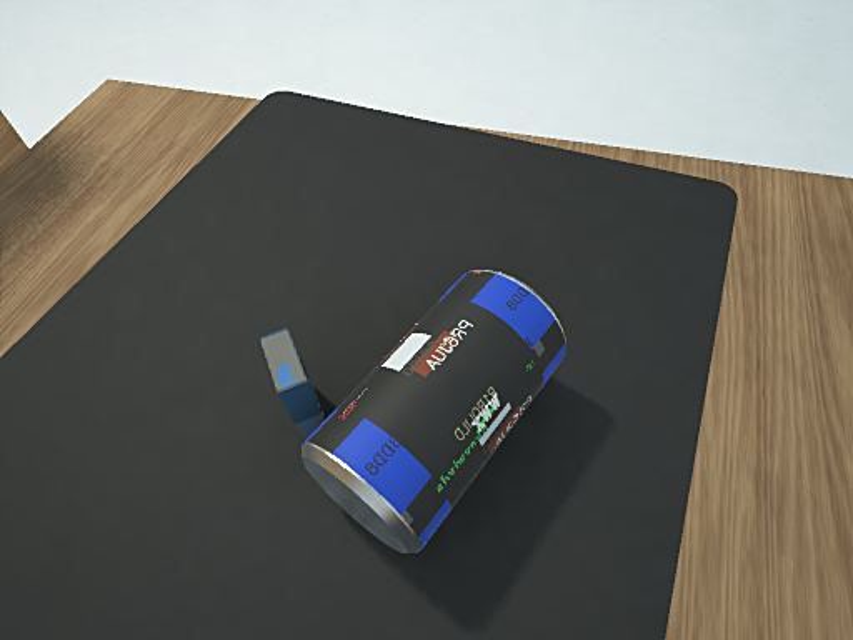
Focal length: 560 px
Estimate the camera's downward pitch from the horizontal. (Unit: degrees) about 53 degrees
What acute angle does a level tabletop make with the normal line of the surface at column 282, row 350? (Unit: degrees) about 90 degrees
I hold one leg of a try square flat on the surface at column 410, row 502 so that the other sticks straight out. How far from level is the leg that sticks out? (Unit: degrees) about 42 degrees
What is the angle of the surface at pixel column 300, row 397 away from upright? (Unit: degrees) about 0 degrees
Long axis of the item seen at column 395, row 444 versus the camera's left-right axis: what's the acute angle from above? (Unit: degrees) about 52 degrees
